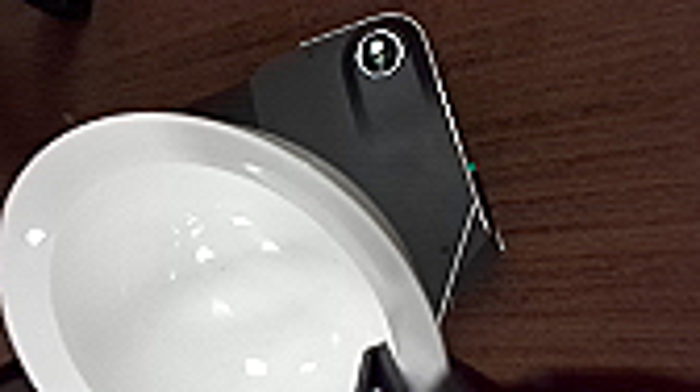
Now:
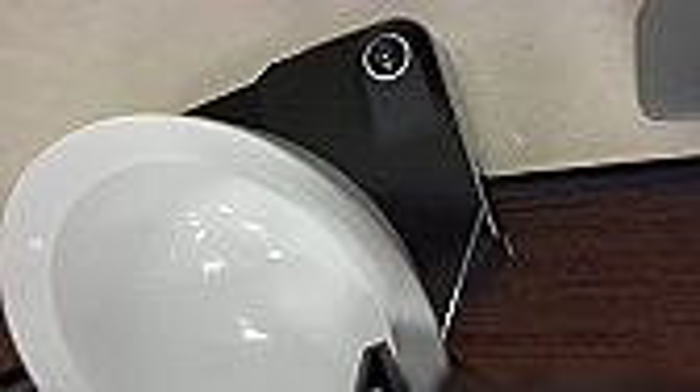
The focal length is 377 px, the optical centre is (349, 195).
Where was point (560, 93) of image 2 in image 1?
out of view
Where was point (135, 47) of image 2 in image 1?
out of view
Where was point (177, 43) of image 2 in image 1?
out of view
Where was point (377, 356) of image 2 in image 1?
on the gripper
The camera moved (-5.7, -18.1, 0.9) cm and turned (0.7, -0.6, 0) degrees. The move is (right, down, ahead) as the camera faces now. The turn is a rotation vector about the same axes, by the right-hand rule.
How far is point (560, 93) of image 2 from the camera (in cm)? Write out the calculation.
Match in image 1: out of view, so can't triangulate
Depth by eye ≈ 63.7 cm
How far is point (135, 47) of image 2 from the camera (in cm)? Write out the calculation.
Match in image 1: out of view, so can't triangulate
Depth by eye ≈ 91.1 cm
